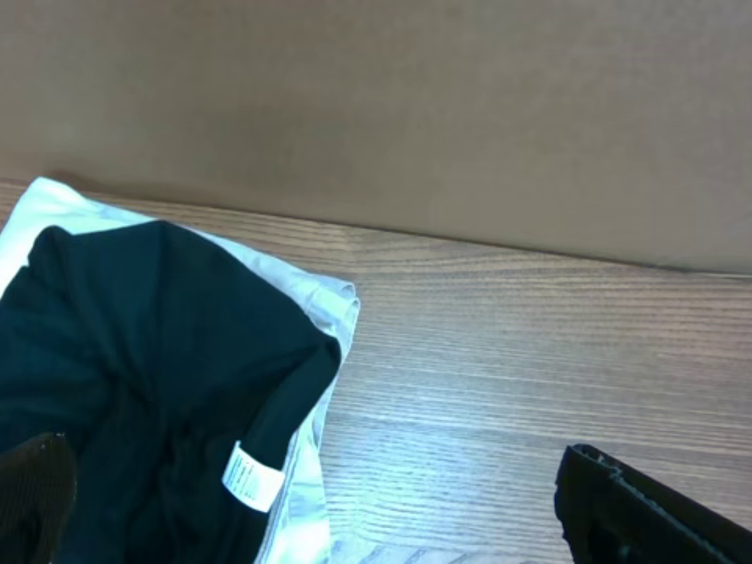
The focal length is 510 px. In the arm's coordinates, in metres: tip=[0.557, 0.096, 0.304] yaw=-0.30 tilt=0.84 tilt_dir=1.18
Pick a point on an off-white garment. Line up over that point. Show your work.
Off-white garment: pixel (50, 206)
Spot straight below the gripper: (275, 477)
Error right in the image ~ -0.174 m
Error up in the image ~ 0.187 m
Image right, in the arm's axes = (cos(yaw), sin(yaw)) = (cos(-0.30), sin(-0.30)) = (0.955, -0.296)
Image up, in the arm's axes = (-sin(yaw), cos(yaw)) = (0.296, 0.955)
Move = error right * image right + error up * image up = -0.174 * (0.955, -0.296) + 0.187 * (0.296, 0.955) = (-0.111, 0.230) m
New position = tip + move = (0.557, 0.096) + (-0.111, 0.230) = (0.446, 0.326) m
Length of the move = sqrt((-0.111)**2 + 0.230**2) = 0.255 m
Lined up before moving (within 0.02 m)? 0.255 >= 0.02, so no
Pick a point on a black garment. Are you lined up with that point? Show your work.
Black garment: pixel (154, 357)
Spot straight below the gripper: (275, 477)
Error right in the image ~ -0.076 m
Error up in the image ~ 0.067 m
Image right, in the arm's axes = (cos(yaw), sin(yaw)) = (cos(-0.30), sin(-0.30)) = (0.955, -0.296)
Image up, in the arm's axes = (-sin(yaw), cos(yaw)) = (0.296, 0.955)
Move = error right * image right + error up * image up = -0.076 * (0.955, -0.296) + 0.067 * (0.296, 0.955) = (-0.053, 0.086) m
New position = tip + move = (0.557, 0.096) + (-0.053, 0.086) = (0.504, 0.182) m
Length of the move = sqrt((-0.053)**2 + 0.086**2) = 0.101 m
Lined up (within 0.02 m)? 0.101 >= 0.02, so no
